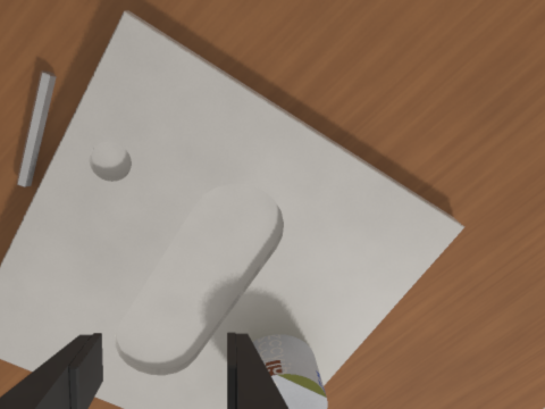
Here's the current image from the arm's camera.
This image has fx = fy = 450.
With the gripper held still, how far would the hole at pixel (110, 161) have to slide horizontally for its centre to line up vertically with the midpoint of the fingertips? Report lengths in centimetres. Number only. 4.3
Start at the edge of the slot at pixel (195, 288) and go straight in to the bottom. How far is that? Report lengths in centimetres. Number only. 0.5
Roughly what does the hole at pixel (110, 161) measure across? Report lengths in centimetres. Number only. 1.8
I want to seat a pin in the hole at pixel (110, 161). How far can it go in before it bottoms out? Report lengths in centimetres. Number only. 0.5
